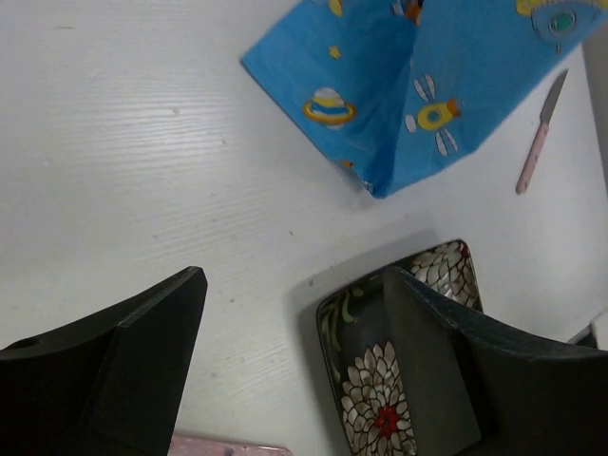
**Question:** Left/right offset of the plate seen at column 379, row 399 with respect to the end effector? [cm] Round it.
**Answer:** 7 centimeters to the right

